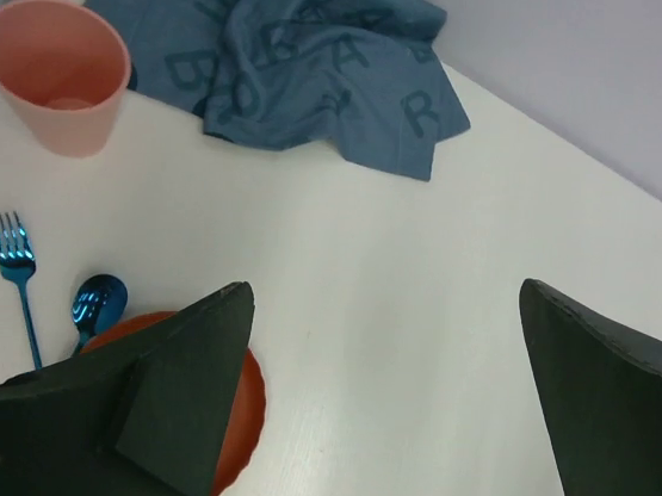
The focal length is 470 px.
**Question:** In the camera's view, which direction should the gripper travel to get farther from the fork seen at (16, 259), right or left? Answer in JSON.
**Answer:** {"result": "right"}

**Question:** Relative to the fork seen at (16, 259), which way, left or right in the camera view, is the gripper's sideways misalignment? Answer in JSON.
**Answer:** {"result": "right"}

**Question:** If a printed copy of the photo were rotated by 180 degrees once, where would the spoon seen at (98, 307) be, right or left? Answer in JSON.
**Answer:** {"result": "right"}

